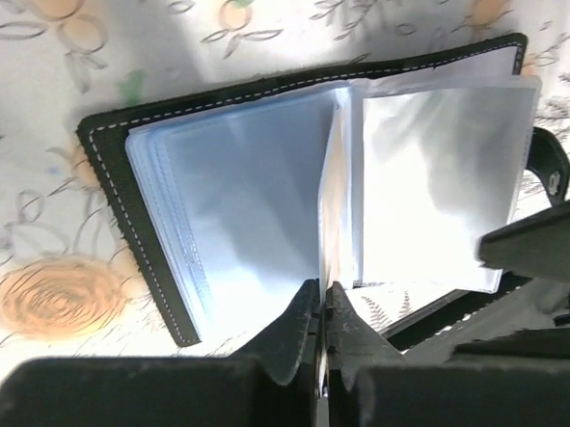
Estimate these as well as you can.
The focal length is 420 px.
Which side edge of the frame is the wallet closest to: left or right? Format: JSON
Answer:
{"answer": "right"}
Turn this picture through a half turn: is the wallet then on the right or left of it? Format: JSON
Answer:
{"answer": "left"}
